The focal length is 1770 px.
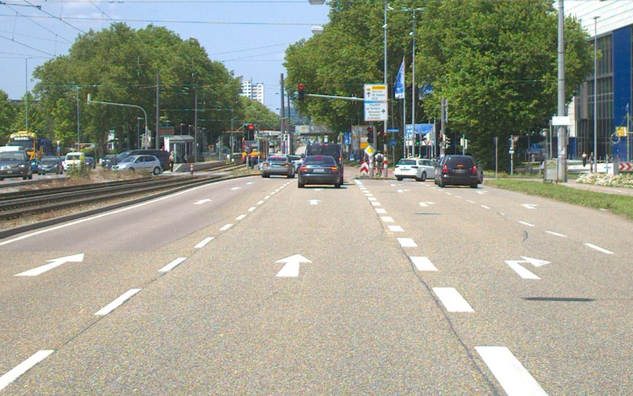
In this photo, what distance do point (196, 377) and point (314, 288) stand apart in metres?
7.71

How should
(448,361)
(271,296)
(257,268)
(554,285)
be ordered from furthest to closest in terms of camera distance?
(257,268) > (554,285) > (271,296) > (448,361)

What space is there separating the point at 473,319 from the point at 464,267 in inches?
288

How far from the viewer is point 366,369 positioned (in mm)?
12161

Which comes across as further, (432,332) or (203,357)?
(432,332)

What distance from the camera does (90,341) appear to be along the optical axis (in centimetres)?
1385

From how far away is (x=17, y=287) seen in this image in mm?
19181

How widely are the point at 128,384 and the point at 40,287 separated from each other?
26.9 feet

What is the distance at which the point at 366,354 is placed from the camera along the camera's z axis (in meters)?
13.1

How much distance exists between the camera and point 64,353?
1300 cm

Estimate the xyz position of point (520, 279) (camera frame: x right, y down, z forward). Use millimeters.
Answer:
(2384, 944, 20696)

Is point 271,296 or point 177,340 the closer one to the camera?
point 177,340

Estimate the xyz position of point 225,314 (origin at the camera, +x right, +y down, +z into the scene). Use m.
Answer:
(-0.83, 1.06, 16.17)

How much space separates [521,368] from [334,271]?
32.7ft

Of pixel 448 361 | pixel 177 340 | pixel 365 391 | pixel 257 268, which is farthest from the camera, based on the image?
pixel 257 268

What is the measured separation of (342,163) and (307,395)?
65.4 meters

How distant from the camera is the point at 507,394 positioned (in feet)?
36.0

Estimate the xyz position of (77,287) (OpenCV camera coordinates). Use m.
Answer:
(-2.62, 0.97, 19.54)

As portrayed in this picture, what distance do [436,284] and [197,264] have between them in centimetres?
475

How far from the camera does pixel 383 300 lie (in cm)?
1782

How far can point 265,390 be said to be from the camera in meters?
11.2

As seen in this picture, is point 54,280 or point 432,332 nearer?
point 432,332

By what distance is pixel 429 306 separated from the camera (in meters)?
17.0
